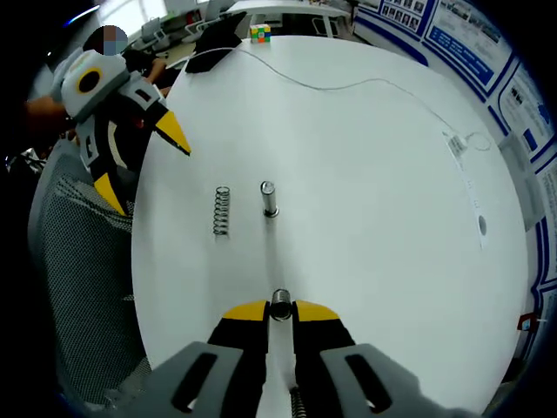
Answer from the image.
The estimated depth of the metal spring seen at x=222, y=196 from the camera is 20 cm.
